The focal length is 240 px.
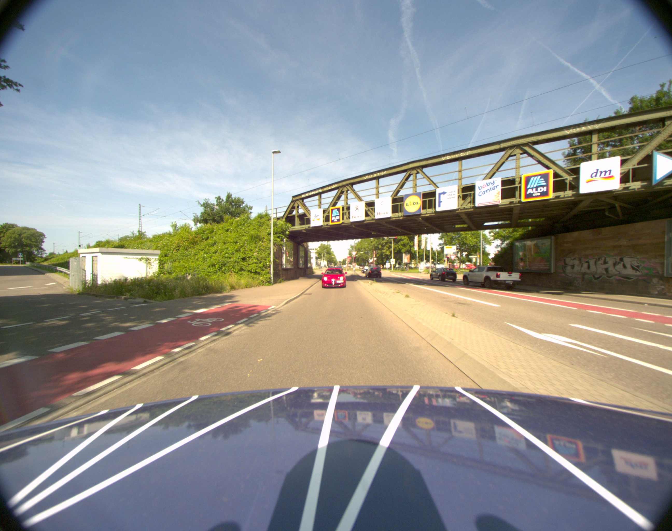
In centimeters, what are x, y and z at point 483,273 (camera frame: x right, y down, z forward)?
(1203, 45, 1946)

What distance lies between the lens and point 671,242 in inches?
451

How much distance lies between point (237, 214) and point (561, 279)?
217ft

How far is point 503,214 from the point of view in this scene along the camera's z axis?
53.1ft

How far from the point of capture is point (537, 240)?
63.2ft

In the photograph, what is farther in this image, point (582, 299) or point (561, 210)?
point (561, 210)

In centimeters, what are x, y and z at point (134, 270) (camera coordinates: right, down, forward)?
(-1350, 17, 1573)

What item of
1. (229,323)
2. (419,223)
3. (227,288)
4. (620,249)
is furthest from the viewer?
(419,223)

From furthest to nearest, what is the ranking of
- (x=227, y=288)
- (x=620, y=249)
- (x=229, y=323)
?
1. (x=620, y=249)
2. (x=227, y=288)
3. (x=229, y=323)

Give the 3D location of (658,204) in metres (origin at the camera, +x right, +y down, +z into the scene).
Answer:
(16.66, -3.31, 12.23)

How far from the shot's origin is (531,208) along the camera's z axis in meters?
13.0

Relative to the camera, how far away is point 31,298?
11.9m

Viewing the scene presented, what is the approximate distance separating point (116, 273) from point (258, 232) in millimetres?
10467

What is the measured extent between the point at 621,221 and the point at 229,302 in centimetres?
2263

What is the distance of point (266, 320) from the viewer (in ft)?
25.1

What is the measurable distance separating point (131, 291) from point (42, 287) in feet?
46.0

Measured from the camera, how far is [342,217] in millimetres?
21297

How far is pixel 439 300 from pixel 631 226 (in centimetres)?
1228

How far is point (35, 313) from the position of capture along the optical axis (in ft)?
24.9

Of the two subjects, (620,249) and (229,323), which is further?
(620,249)

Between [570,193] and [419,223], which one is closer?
[570,193]

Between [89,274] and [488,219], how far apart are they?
93.0 ft

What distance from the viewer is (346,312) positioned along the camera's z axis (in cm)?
878
